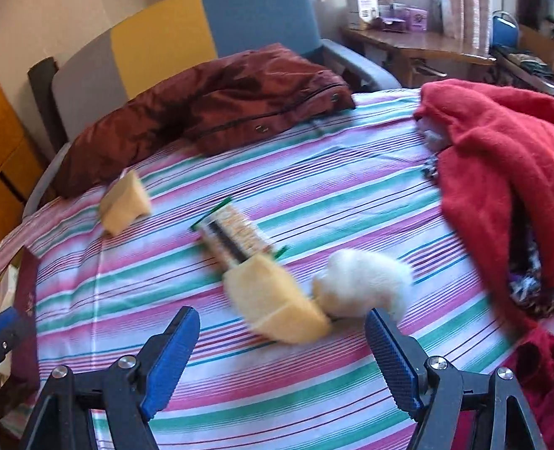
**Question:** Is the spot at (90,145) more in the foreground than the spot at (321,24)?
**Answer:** Yes.

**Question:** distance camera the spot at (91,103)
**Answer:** 77 cm.

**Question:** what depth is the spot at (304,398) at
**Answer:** 16 cm.

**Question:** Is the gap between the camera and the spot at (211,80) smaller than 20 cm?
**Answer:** No.

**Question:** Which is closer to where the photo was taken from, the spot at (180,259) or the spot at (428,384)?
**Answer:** The spot at (428,384).

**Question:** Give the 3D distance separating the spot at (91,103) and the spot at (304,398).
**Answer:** 118 cm.

